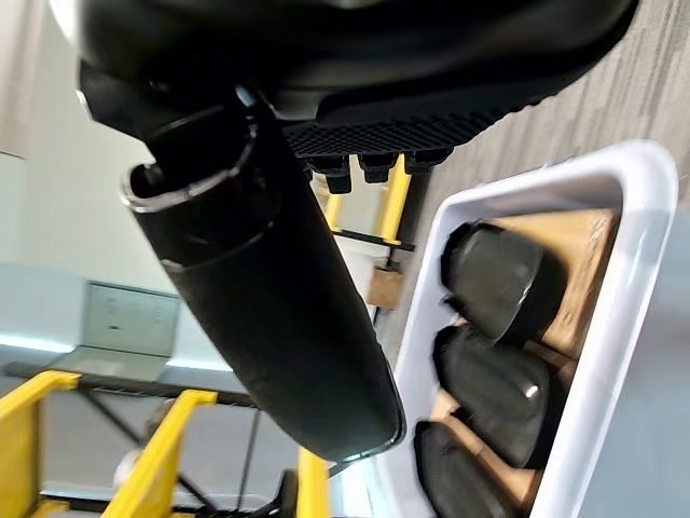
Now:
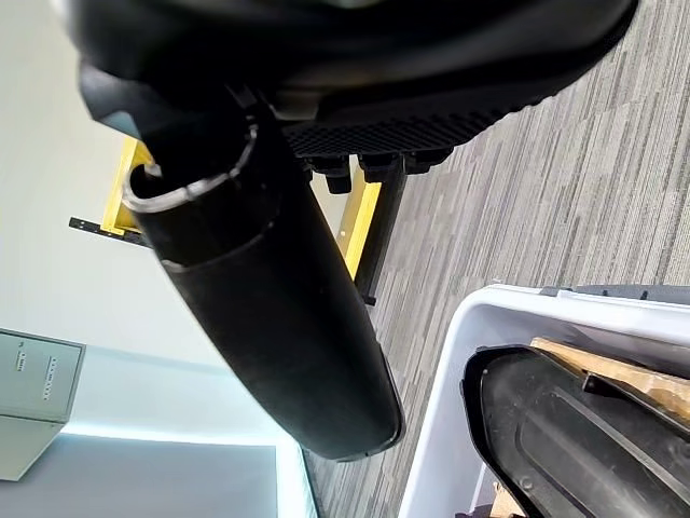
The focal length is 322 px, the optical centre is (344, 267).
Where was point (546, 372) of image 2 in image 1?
[472, 236]
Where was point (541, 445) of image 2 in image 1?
[465, 270]
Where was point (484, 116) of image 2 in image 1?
on the gripper
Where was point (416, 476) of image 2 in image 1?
[413, 318]
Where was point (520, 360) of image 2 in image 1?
[463, 236]
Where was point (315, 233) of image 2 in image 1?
on the gripper
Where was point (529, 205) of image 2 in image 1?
[532, 149]
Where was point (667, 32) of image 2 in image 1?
out of view
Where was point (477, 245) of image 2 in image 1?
hidden
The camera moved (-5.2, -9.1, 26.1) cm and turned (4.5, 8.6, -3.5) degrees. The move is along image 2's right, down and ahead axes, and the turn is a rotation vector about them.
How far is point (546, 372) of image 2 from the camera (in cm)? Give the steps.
Match in image 1: (472, 236)
Lens distortion: small
With the camera's turn undone = (472, 236) rotated by (-4.5, -8.6, 3.5) degrees = (419, 268)
Disparity in x = 419 - 546 = -127 px
Pixels from centre = 419 - 344 = 75 px
Depth = (focal length * move right - pixels from centre * move ahead) / disparity = (322 * (-5.2) - 75 * 26.1) / (-127) = (-1674.4 - 1957.5) / (-127) = -3631.9 / (-127) = 28.6 cm
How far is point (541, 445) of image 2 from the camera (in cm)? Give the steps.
Match in image 1: (465, 270)
Lens distortion: small
With the camera's turn undone = (465, 270) rotated by (-4.5, -8.6, 3.5) degrees = (412, 300)
Disparity in y = 300 - 445 = -145 px
Pixels from centre = 300 - 267 = 33 px
Depth = (focal length * move down - pixels from centre * move ahead) / disparity = (322 * (-9.1) - 33 * 26.1) / (-145) = (-2930.2 - 861.3) / (-145) = -3791.5 / (-145) = 26.1 cm
